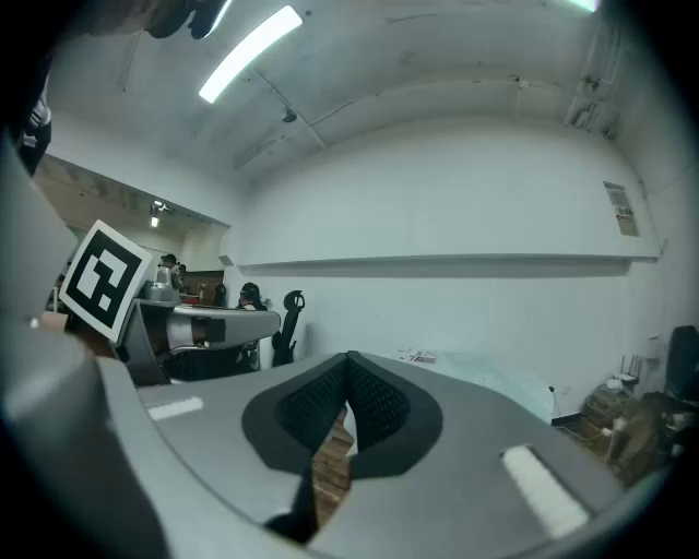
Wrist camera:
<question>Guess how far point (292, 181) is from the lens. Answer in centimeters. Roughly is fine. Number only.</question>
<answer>217</answer>
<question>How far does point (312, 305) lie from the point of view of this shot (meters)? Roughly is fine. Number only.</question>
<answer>1.81</answer>
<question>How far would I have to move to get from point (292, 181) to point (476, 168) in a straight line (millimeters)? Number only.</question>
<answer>2283</answer>
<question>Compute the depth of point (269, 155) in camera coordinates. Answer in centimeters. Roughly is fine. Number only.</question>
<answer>211</answer>
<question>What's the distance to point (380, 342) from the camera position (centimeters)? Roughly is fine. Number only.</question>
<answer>139</answer>
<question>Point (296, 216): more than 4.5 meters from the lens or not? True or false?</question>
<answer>False</answer>
